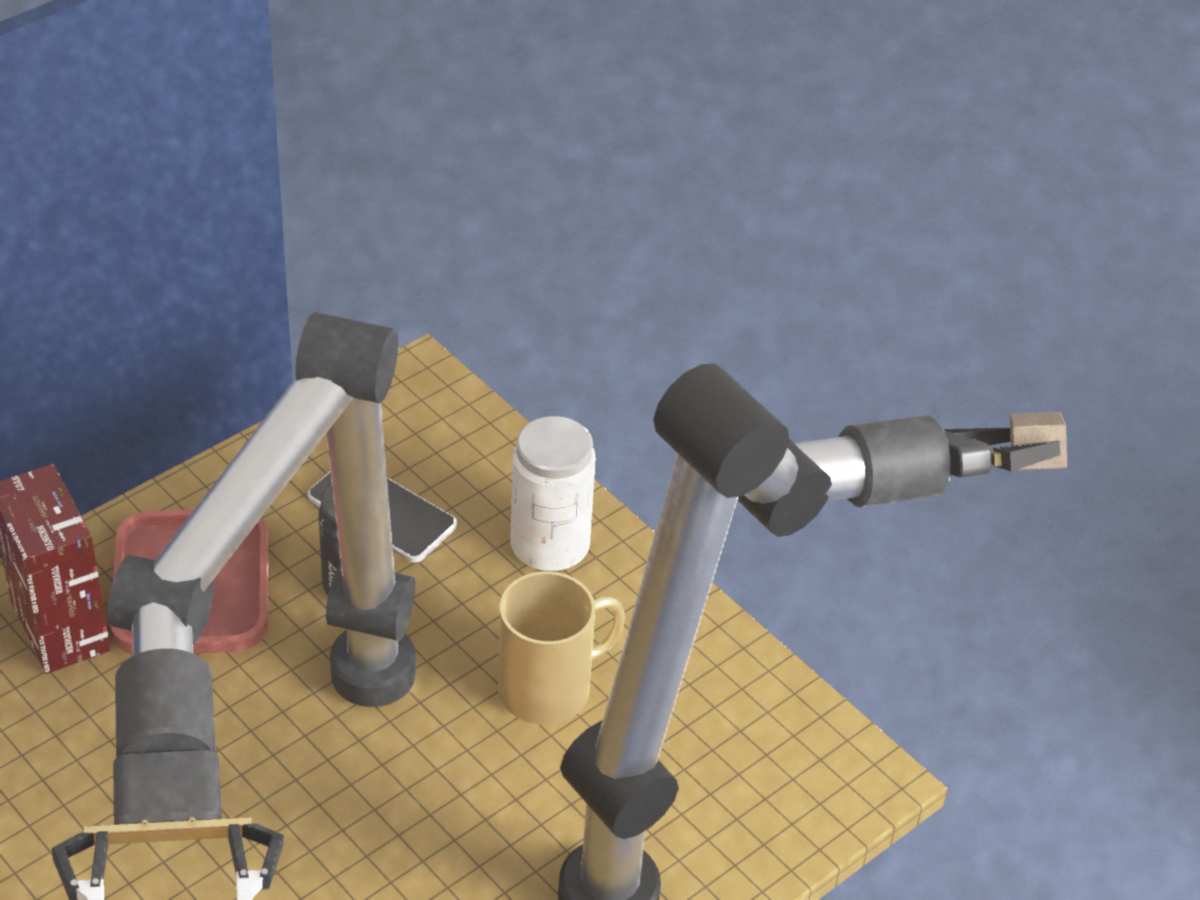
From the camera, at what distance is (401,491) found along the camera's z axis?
2.292m

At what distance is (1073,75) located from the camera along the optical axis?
3.897 m

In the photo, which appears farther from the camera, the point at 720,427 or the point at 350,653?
the point at 350,653

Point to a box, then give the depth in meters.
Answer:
(1040, 432), 1.913 meters

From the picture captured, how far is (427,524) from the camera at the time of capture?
226.3cm

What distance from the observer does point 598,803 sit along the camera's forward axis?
182.9 centimetres

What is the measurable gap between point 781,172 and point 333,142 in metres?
0.711

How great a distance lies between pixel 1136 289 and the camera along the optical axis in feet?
11.556

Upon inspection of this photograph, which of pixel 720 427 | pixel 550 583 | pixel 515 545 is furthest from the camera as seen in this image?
pixel 515 545

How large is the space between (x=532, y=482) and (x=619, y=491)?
102.9cm

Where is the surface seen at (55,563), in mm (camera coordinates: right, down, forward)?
(-476, 99, 2031)

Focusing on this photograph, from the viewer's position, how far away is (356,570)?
6.526 feet

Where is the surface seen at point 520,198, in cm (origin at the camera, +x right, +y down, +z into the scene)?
(-12.3, -39.0, 360.2)

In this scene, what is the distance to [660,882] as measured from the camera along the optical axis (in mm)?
1959

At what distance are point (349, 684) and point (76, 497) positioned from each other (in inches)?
28.28

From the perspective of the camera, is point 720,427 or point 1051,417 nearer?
point 720,427

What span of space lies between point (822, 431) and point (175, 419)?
98.3 cm

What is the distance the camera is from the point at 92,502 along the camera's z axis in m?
2.707
